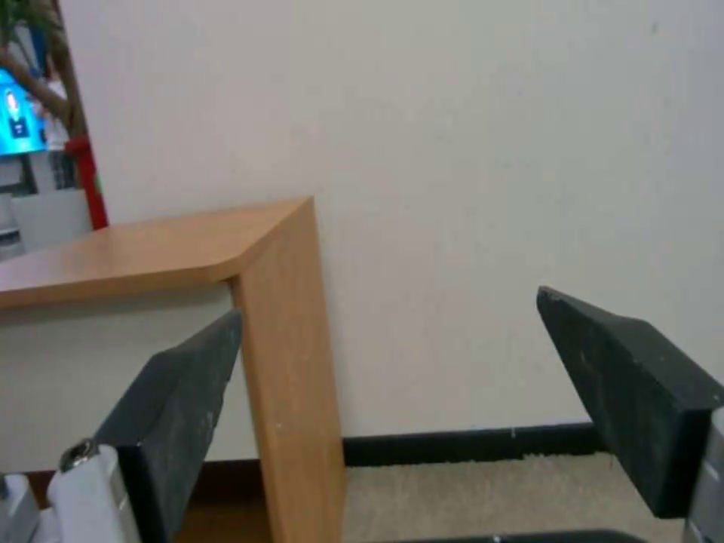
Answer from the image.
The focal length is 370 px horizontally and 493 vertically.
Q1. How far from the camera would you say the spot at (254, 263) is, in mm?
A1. 374 millimetres.

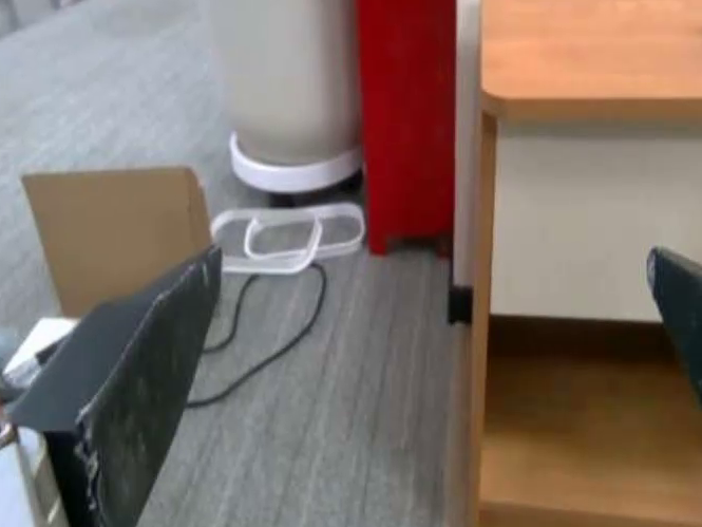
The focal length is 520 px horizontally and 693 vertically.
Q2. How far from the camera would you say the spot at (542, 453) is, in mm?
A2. 618 millimetres.

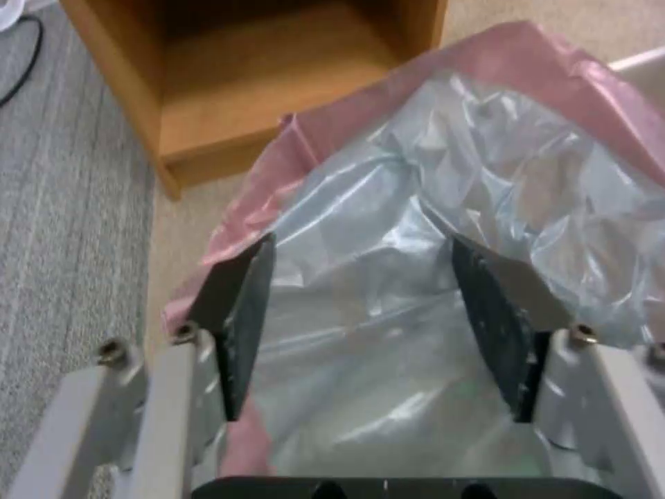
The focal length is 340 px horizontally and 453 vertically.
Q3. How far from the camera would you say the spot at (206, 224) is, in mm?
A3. 479 millimetres.

